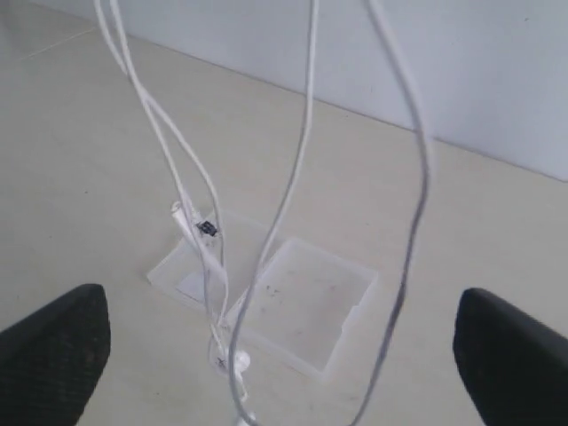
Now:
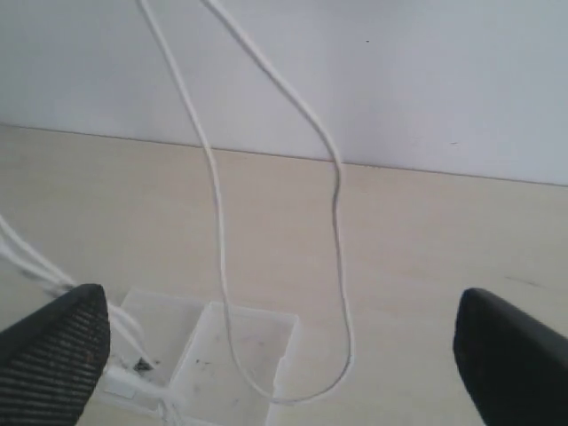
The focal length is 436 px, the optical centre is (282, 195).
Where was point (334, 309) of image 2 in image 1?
[413, 277]
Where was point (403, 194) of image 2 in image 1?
[509, 188]
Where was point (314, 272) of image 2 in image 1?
[399, 238]
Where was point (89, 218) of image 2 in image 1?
[187, 135]
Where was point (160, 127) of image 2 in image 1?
[270, 67]
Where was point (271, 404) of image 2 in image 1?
[336, 344]
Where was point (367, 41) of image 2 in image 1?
[524, 15]
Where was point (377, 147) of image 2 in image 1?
[493, 134]
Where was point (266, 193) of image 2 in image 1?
[363, 153]
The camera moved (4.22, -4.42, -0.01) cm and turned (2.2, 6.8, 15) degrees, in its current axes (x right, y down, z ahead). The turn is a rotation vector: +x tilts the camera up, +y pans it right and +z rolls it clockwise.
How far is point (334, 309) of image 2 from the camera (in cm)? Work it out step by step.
Same point in image 1: (413, 277)
Lens distortion: small
Corrected for the turn = (413, 277) rotated by (-2.2, -6.8, -15) degrees = (378, 262)
Shift in y = 262 - 309 = -47 px
Pixels from centre = 262 - 195 = 67 px
Depth = (focal length × move down - pixels from centre × move ahead) / shift = (436 × (-4.42) - 67 × (-0.01)) / (-47) = (-1927.12 - (-0.67)) / (-47) = -1926.45 / (-47) = 41.0 cm
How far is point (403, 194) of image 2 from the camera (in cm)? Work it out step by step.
Same point in image 1: (509, 188)
Lens distortion: small
Corrected for the turn = (509, 188) rotated by (-2.2, -6.8, -15) degrees = (440, 156)
Shift in y = 156 - 194 = -38 px
Pixels from centre = 156 - 195 = -39 px
Depth = (focal length × move down - pixels from centre × move ahead) / shift = (436 × (-4.42) - (-39) × (-0.01)) / (-38) = (-1927.12 - 0.39) / (-38) = -1927.51 / (-38) = 50.7 cm
